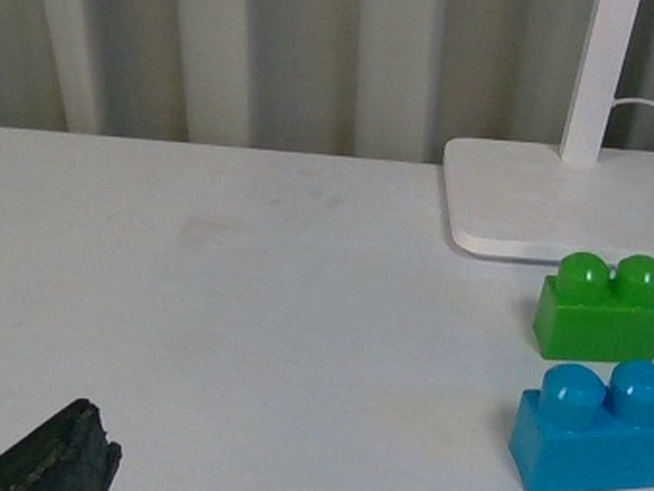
<question>Where along the depth axis is the spot at (487, 449), counting from the camera? (in inches)</question>
<answer>14.4 inches.</answer>
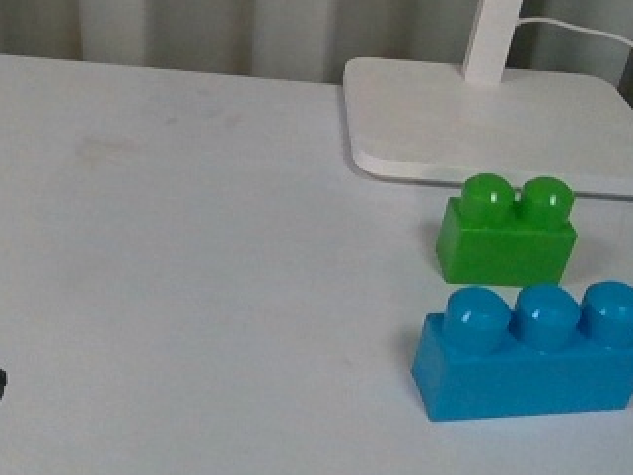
<question>Where along the depth axis is the spot at (192, 178), counting from the camera? (in inches)</question>
<answer>20.1 inches.</answer>
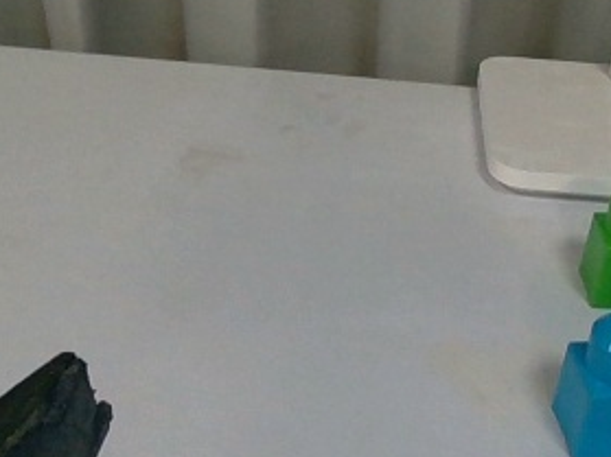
<question>Where along the depth axis is the spot at (417, 189), counting from the camera? (in inches)</question>
<answer>20.4 inches.</answer>
